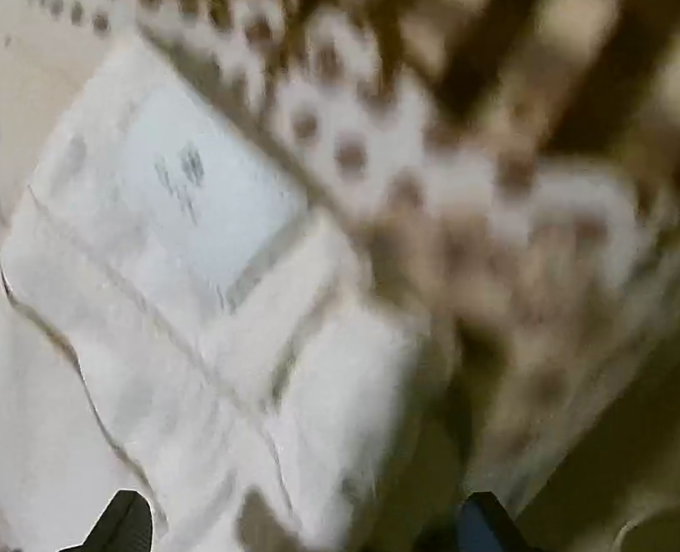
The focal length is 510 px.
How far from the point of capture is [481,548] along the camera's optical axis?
0.298 feet

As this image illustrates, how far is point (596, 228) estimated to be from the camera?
0.352 ft

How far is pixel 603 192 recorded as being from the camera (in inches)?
4.13

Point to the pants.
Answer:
[207, 332]

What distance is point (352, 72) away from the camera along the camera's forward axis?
0.14 meters

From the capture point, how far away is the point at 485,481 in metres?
0.13

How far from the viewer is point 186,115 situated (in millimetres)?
152

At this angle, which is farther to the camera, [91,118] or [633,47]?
[91,118]

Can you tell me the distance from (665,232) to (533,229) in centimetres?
3.2

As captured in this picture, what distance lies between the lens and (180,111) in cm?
15.4

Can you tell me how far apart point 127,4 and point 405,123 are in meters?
0.13

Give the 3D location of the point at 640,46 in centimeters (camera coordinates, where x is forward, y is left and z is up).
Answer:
(9.3, -6.7, 5.5)

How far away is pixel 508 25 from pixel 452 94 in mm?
24

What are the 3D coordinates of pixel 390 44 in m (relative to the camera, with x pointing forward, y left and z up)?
(0.131, -0.014, 0.065)

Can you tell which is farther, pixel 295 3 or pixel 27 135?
pixel 27 135

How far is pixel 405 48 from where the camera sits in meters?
0.13
